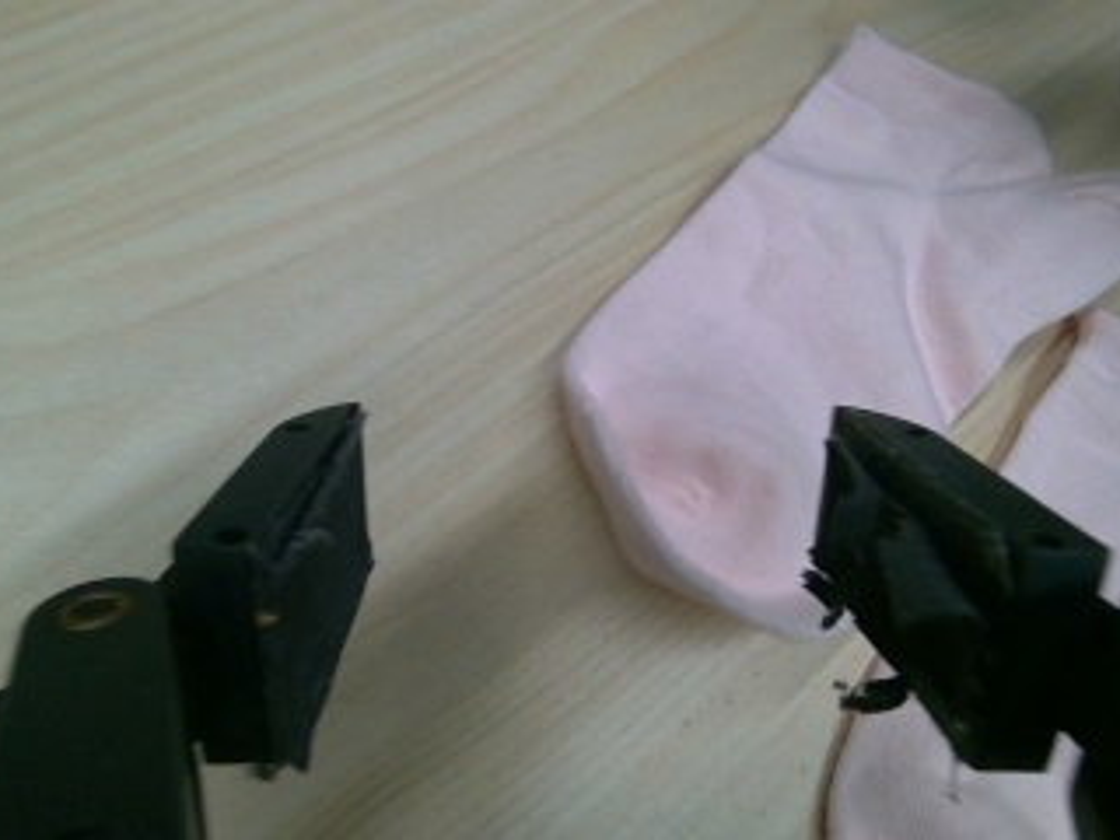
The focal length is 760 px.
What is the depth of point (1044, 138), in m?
0.220
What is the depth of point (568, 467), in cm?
15.2
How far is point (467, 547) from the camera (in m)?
0.142
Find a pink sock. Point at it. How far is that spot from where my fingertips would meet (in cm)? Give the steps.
Where the fingertips would meet: pixel (593, 470), depth ≈ 11.4 cm
Pink sock: pixel (890, 246), depth ≈ 19.2 cm
Ahead = object depth - fingertip depth = 19.2 - 11.4 = 7.8 cm
Right of the fingertips ≈ 8.2 cm
Down from the fingertips ≈ -5.1 cm
Straight-line distance = √(ahead² + right² + down²) = √(7.8² + 8.2² + (-5.1)²) = 12.4 cm
